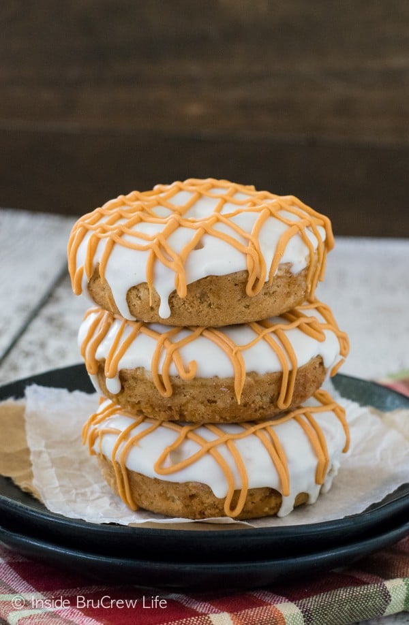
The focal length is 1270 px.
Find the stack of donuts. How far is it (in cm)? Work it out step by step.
Location: (210, 350)
Endpoints: (180, 184), (240, 516)
Apparent span = √((240 − 180)² + (516 − 184)²) = 337 px
True span ≈ 10.1 cm
Distance from the camera = focal length × true span ÷ apparent span = 1270 × 10.1 ÷ 337 = 38.1 cm
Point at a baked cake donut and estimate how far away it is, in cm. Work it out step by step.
Location: (211, 363)
Endpoints: (86, 367), (342, 359)
Apparent span = √((342 − 86)² + (367 − 359)²) = 256 px
True span ≈ 7.6 cm
Distance from the camera = focal length × true span ÷ apparent span = 1270 × 7.6 ÷ 256 = 37.7 cm
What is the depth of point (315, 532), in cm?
35.0
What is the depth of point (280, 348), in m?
0.379
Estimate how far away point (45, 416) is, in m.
0.443
